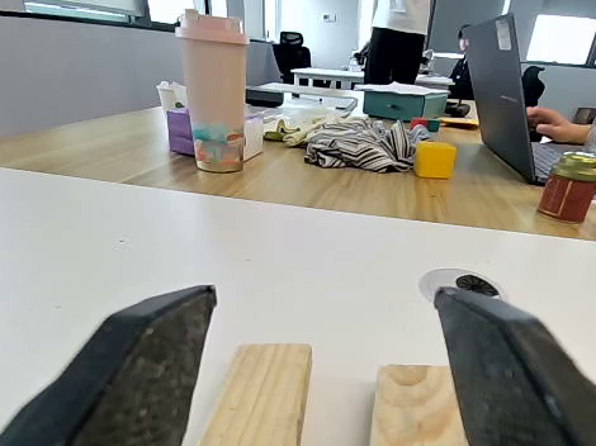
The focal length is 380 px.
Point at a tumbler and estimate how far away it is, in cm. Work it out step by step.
Position in the image: (213, 90)
Edges: (187, 94), (245, 85)
Apparent size = √((245 − 187)² + (94 − 85)²) = 59 px
True size ≈ 7.5 cm
Depth = focal length × true size ÷ apparent size = 380 × 7.5 ÷ 59 = 48.3 cm
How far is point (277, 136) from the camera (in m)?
0.723
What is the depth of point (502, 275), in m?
0.306
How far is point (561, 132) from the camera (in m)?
0.865
